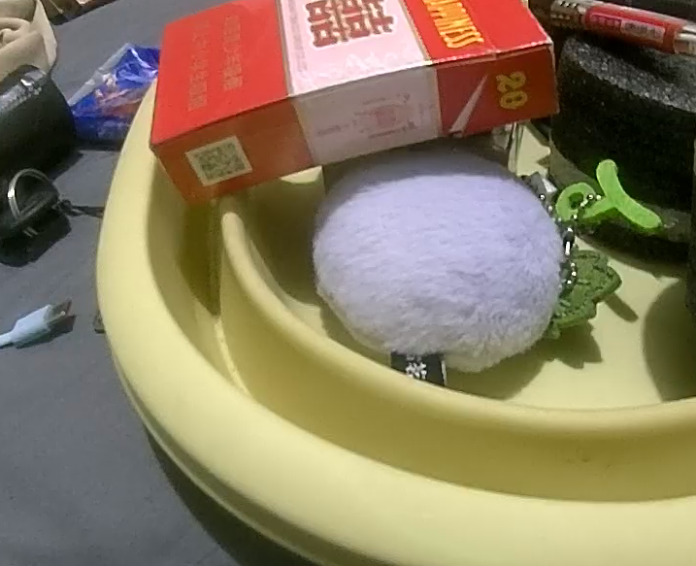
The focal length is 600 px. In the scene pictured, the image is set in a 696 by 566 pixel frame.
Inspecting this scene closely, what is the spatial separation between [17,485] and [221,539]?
0.188 feet

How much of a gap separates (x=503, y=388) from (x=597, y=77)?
0.083 meters

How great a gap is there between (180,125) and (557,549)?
0.111 meters

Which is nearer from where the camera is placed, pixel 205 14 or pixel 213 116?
pixel 213 116

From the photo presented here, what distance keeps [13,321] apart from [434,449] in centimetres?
14.0

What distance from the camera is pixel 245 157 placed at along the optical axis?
13.3 centimetres

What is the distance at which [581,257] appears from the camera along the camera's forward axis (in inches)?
5.13

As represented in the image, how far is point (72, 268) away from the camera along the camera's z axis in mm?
180

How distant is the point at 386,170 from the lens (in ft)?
0.438

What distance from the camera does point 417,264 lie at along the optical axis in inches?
4.84

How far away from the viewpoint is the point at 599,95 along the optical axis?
13.7cm

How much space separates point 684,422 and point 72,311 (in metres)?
0.160

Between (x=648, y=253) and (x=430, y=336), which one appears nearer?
(x=430, y=336)

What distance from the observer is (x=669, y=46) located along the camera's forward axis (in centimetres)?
13.1

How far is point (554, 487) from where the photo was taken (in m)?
0.093

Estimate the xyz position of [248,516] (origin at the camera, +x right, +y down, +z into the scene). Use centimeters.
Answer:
(-1.6, 3.4, 8.4)

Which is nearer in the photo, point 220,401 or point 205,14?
point 220,401

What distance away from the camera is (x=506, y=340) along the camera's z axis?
0.120 m

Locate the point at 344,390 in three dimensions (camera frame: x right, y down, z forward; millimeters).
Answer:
(-1, 19, 102)

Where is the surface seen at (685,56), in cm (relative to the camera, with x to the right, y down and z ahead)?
(8.2, -6.3, 12.8)

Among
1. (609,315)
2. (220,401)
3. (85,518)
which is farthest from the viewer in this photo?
(609,315)

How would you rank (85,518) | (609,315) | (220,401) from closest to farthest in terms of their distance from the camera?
(220,401) → (85,518) → (609,315)

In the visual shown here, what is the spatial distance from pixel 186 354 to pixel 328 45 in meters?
0.077
